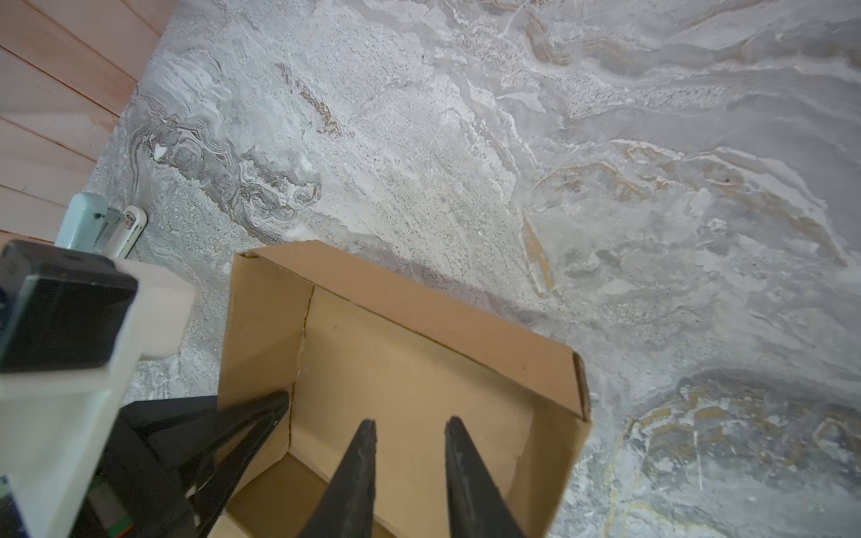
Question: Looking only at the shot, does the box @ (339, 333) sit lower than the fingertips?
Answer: no

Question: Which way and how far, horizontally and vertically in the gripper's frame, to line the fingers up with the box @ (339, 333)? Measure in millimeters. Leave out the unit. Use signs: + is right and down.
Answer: (-48, 32)

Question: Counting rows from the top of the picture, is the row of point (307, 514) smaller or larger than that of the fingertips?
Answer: larger

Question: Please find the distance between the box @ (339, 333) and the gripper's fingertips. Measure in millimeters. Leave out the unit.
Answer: 106

